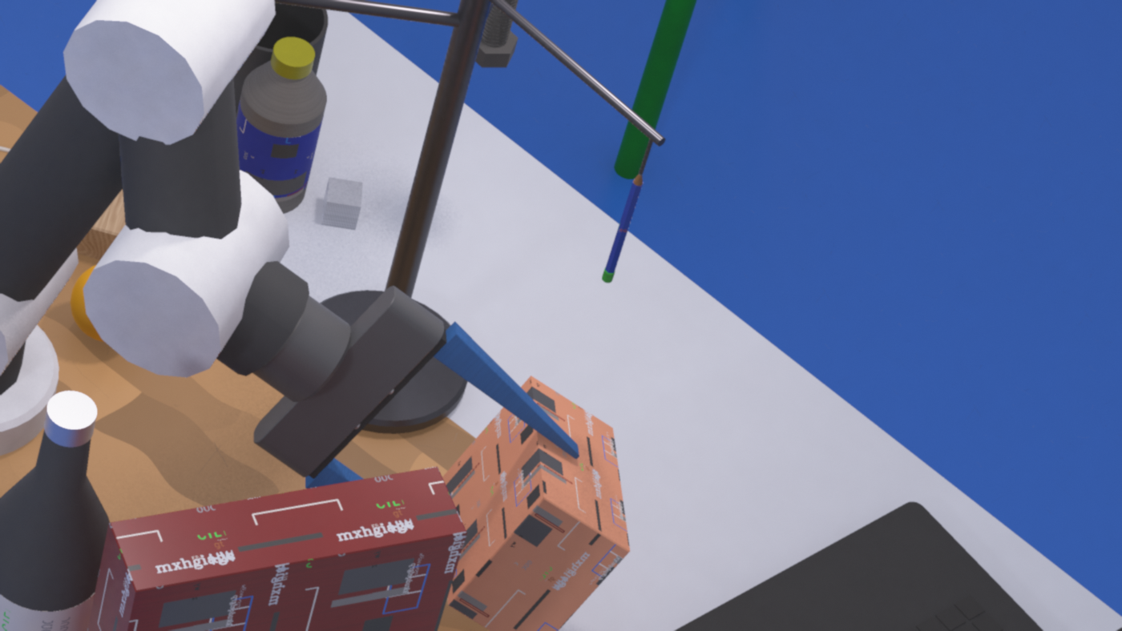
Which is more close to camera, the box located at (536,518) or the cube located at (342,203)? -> the box
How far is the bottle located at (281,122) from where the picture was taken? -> 2.94m
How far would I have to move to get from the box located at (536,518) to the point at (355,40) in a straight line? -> 0.66m
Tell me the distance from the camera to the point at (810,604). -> 2.86m
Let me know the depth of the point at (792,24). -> 4.21m
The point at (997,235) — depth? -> 4.07m
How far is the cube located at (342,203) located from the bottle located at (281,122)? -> 0.09m
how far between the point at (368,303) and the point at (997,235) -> 1.25m
